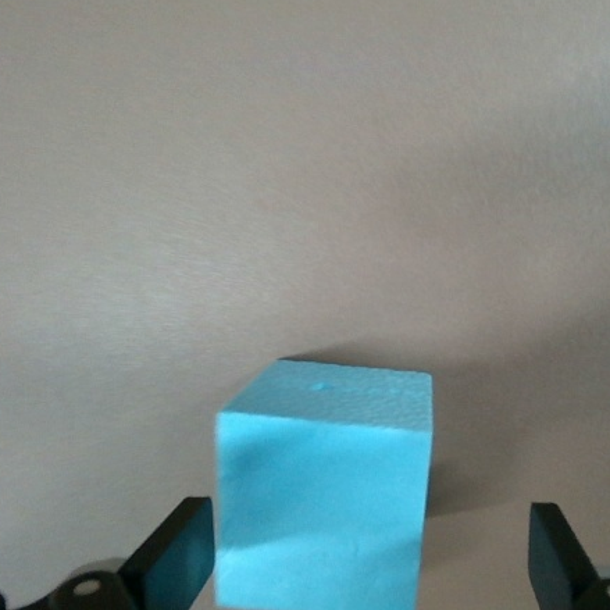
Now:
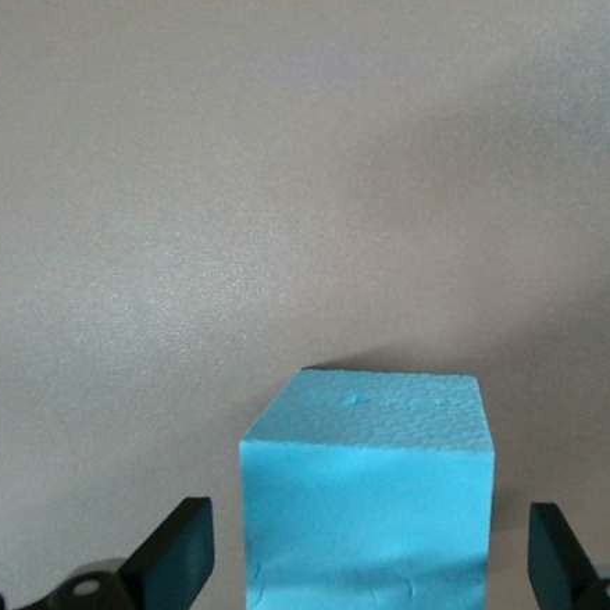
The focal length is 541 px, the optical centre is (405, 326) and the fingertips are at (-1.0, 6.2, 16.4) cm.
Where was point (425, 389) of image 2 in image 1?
[384, 381]
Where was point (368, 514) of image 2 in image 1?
[323, 480]
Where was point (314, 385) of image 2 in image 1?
[287, 373]
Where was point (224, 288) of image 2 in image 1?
[215, 285]
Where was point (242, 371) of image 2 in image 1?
[227, 360]
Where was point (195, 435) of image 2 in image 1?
[183, 415]
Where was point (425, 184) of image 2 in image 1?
[397, 203]
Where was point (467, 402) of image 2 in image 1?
[418, 393]
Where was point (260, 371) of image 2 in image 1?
[243, 360]
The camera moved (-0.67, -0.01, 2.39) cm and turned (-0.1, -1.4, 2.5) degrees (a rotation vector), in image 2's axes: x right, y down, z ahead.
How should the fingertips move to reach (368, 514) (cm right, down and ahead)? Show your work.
In image 1: (323, 480)
Lens distortion: small
Without the rotation = (323, 480) rotated by (0.1, 1.4, -2.5) degrees = (343, 482)
Shift in y = 482 − 514 = -32 px
Pixels from centre = 482 − 326 = 156 px
Depth = (focal length × move down − pixels from centre × move ahead) / shift = (541 × (-0.01) − 156 × 2.39) / (-32) = (-5.41 − 372.84) / (-32) = -378.25 / (-32) = 11.8 cm
Right of the camera = (x − centre x) × depth / focal length = (368 − 405) × 11.8 / 541 = -0.8 cm
Down from the camera = (y − centre y) × depth / focal length = (514 − 326) × 11.8 / 541 = 4.1 cm
From the fingertips = (right, down, depth) − fingertips = (-0.8, 4.1, 11.8) − (-1.0, 6.2, 16.4) = (0.2, -2.1, -4.6) cm
Between the fingers? no
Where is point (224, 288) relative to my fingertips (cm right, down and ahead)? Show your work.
In image 1: (215, 285)
Lens distortion: small
Without the rotation = (215, 285) rotated by (0.1, 1.4, -2.5) degrees = (228, 292)
Shift in x = 228 − 224 = 4 px, too small to triangulate
Estimated depth ≈ 17.6 cm
Right of the camera = (x − centre x) × depth / focal length = (224 − 405) × 17.6 / 541 = -5.9 cm
Down from the camera = (y − centre y) × depth / focal length = (288 − 326) × 17.6 / 541 = -1.2 cm
From the fingertips = (right, down, depth) − fingertips = (-5.9, -1.2, 17.6) − (-1.0, 6.2, 16.4) = (-4.9, -7.4, 1.2) cm
Between the fingers? no
